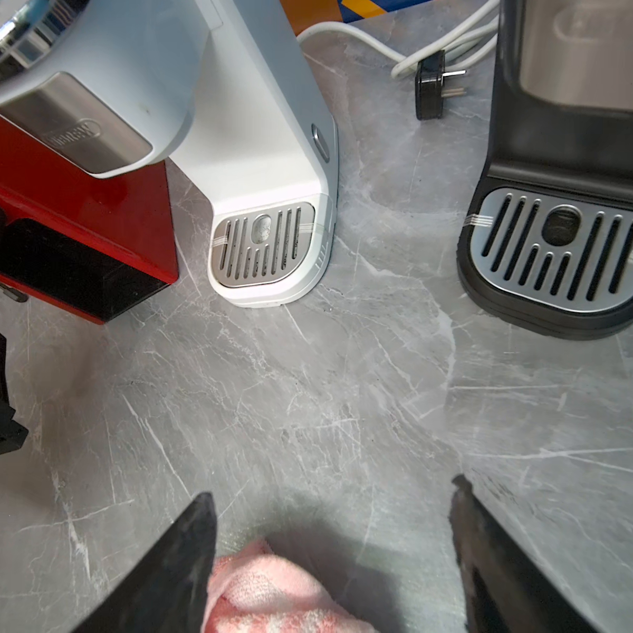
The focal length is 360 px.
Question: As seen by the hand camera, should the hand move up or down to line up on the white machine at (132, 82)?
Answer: Up

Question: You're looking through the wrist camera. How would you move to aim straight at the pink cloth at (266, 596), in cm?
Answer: Left 3.9 cm and down 14.0 cm

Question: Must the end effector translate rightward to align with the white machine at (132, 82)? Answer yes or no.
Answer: No

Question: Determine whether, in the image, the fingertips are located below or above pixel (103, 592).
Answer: Above

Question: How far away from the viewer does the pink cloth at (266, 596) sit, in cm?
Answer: 20.3 cm

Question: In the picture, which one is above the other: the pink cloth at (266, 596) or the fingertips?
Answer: The fingertips

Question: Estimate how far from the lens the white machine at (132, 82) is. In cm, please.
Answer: 15.8 cm

